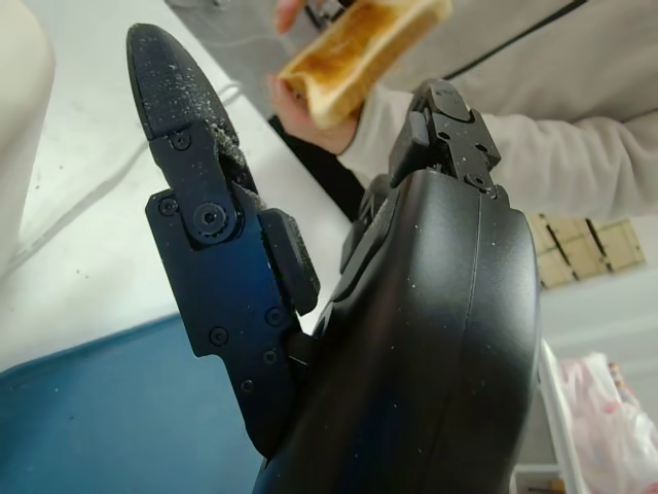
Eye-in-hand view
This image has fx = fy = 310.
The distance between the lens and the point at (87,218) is 0.22 meters.
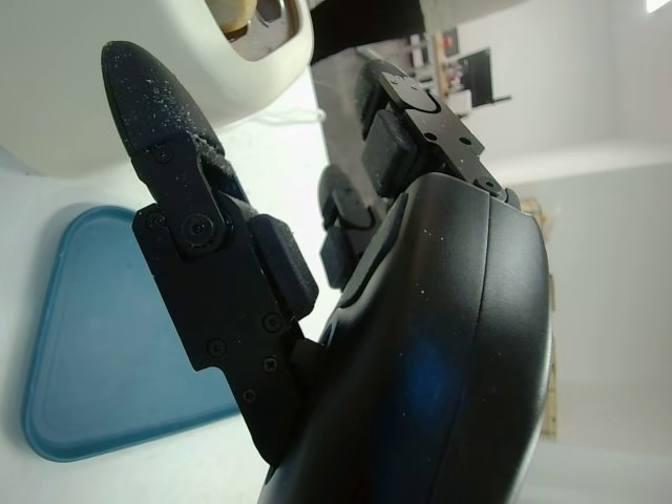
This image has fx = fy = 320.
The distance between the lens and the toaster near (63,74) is 0.16 meters.
